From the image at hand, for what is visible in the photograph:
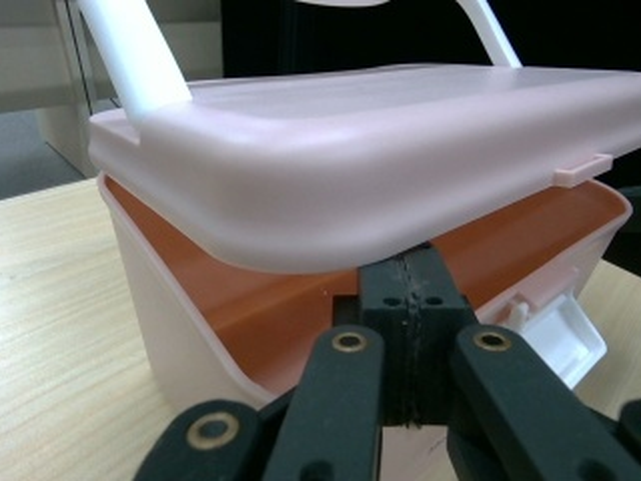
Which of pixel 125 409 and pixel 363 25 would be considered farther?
pixel 363 25

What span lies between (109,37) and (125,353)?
21.1 cm

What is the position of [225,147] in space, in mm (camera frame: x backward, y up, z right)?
(-84, 18, -18)

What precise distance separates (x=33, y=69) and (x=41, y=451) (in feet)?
4.733

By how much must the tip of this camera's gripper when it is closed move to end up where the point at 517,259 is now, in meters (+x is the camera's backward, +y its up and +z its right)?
(-0.153, -0.005, 0.105)

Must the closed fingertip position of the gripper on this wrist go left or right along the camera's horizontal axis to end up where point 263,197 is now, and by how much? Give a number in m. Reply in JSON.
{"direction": "left", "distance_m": 0.030}

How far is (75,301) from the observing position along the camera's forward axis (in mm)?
302

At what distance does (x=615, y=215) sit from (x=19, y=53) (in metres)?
1.563

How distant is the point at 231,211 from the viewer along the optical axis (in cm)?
8.4

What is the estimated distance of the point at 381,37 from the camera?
3.728 feet

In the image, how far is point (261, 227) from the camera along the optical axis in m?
0.085

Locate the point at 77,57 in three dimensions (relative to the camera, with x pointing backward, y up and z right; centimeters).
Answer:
(-137.5, 55.4, -73.1)

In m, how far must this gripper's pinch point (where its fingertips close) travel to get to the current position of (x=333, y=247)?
0.032

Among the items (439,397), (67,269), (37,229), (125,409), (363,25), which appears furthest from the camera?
(363,25)

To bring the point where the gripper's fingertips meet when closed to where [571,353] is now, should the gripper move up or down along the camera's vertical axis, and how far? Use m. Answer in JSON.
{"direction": "down", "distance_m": 0.035}

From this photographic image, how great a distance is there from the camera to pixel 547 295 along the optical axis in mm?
148

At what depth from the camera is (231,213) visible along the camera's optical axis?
0.277ft

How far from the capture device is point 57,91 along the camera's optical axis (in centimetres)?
138.8

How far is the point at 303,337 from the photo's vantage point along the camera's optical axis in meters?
0.282

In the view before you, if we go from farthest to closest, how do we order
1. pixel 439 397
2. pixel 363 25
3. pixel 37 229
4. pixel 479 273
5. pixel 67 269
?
pixel 363 25 > pixel 37 229 > pixel 67 269 > pixel 479 273 > pixel 439 397

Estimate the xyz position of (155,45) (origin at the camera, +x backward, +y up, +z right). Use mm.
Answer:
(-109, 47, -40)

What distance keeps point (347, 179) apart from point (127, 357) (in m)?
0.233

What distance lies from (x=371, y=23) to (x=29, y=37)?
38.02 inches

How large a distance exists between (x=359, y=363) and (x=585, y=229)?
21.7cm

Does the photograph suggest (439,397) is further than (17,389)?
No

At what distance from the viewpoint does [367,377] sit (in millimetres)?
61

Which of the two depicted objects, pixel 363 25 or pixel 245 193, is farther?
pixel 363 25
